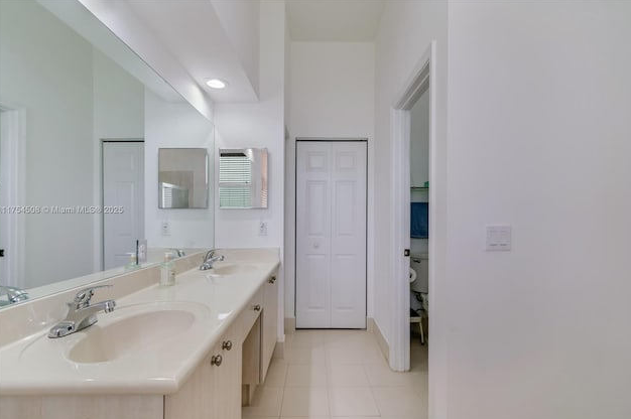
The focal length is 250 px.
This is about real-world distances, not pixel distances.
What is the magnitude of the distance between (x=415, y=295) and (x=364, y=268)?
0.57 meters

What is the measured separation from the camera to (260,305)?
1567 millimetres

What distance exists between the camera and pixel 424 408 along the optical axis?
5.22 feet

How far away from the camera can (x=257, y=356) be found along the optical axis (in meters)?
1.57

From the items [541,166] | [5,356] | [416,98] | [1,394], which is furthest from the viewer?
[416,98]

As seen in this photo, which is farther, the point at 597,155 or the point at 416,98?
the point at 416,98

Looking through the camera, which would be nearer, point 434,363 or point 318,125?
point 434,363

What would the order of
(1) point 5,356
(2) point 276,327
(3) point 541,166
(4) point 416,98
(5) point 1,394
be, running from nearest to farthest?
1. (5) point 1,394
2. (1) point 5,356
3. (3) point 541,166
4. (4) point 416,98
5. (2) point 276,327

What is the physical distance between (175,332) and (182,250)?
0.84 meters

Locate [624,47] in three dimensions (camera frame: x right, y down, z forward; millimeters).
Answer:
(1426, -747, 1156)

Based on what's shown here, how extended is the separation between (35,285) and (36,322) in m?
0.13

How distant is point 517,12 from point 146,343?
2122 mm

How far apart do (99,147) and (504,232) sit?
5.94 ft

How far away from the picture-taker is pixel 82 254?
39.9 inches

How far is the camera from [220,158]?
2.10 m

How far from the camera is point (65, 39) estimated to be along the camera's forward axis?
3.10 ft

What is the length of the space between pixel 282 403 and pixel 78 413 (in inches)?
52.6

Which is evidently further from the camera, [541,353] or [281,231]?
[281,231]

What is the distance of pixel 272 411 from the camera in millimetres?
1562

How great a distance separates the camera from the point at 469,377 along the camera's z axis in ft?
3.70

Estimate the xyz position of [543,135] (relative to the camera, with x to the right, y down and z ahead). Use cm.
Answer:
(104, -34, 114)

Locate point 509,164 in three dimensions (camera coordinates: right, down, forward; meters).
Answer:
(0.88, -0.20, 1.13)

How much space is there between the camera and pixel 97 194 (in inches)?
41.1
